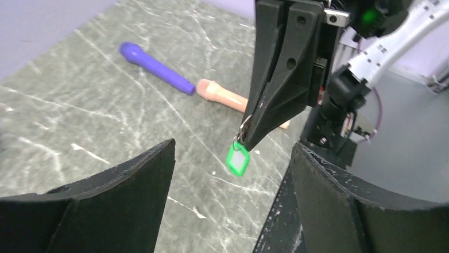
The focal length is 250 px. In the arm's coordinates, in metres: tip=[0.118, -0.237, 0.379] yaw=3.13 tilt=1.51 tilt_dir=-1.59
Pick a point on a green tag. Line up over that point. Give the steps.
Green tag: at (239, 156)
Spot straight below the gripper: (218, 244)
Gap right in the picture ≈ 0.010 m
Gap up in the picture ≈ 0.029 m
Picture right, in the arm's axes = (cos(yaw), sin(yaw)) = (cos(3.13), sin(3.13)) = (-1.000, 0.012)
Picture up, in the arm's axes = (-sin(yaw), cos(yaw)) = (-0.012, -1.000)
Move = gap right × picture right + gap up × picture up = 0.010 × (-1.000, 0.012) + 0.029 × (-0.012, -1.000) = (-0.010, -0.029) m
Goal = tip + move = (0.118, -0.237) + (-0.010, -0.029) = (0.108, -0.266) m
Distance to move = √((-0.010)² + (-0.029)²) = 0.031 m
Already lined up (within 0.02 m)? 0.031 ≥ 0.02, so no
